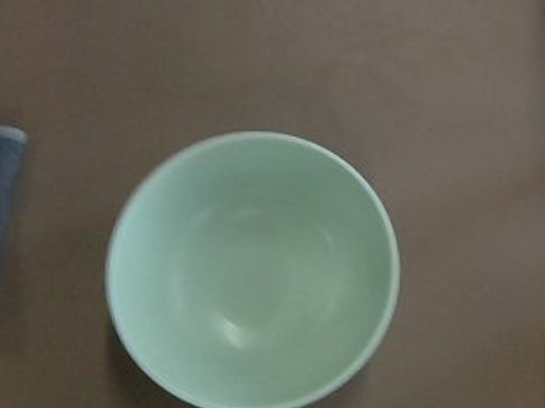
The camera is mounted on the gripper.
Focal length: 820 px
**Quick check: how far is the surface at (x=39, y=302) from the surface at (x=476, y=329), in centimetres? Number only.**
21.9

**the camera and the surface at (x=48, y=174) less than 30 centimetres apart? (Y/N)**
N

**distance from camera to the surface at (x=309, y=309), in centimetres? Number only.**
37.6

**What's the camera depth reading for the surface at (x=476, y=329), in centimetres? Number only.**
40.5

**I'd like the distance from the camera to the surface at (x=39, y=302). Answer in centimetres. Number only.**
42.7

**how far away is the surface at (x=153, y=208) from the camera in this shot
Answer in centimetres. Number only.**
36.4

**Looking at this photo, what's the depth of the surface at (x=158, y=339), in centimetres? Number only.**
35.9

